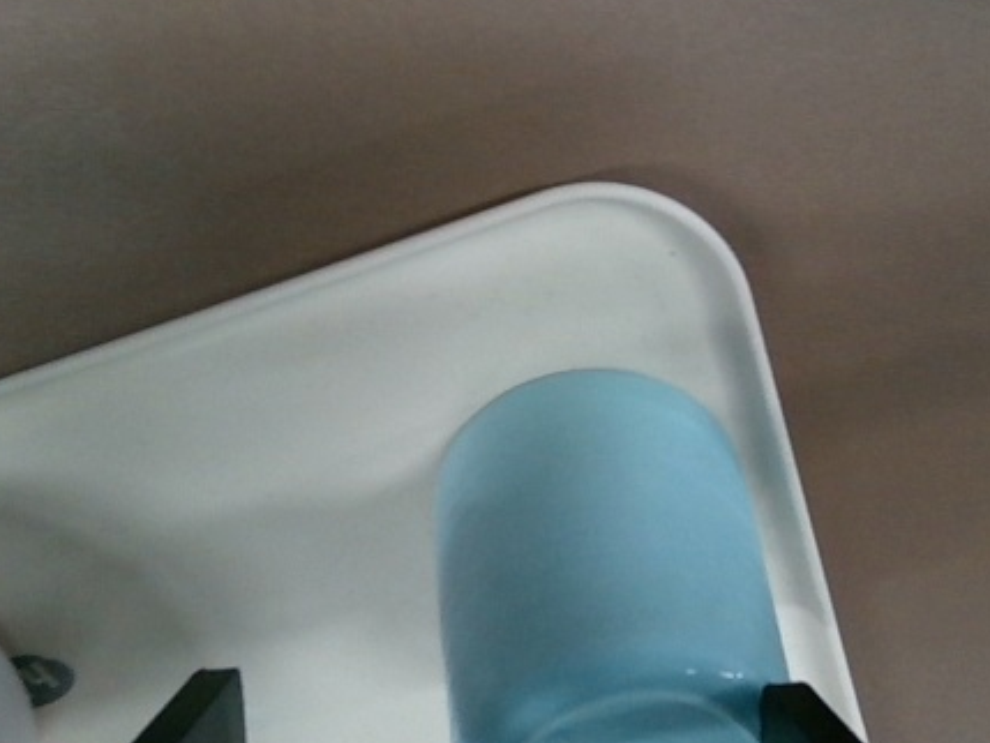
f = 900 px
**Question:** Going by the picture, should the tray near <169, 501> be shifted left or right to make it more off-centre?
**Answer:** left

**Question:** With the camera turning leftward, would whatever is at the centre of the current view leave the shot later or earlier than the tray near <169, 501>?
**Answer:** earlier

